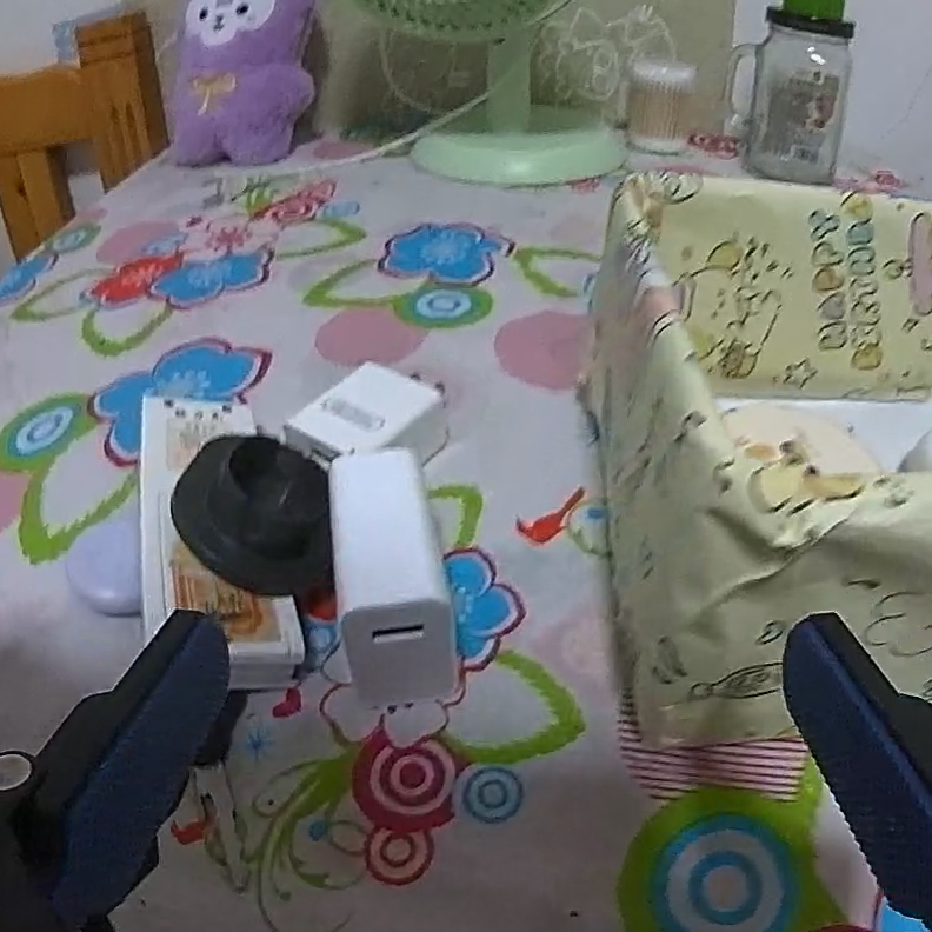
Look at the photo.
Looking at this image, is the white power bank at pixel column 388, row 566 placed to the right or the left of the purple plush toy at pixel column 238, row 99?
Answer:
right
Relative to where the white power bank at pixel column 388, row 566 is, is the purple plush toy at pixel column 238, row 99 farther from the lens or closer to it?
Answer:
farther
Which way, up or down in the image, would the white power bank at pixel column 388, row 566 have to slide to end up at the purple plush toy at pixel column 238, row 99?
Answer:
up
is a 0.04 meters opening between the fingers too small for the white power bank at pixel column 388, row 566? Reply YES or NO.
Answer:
NO.
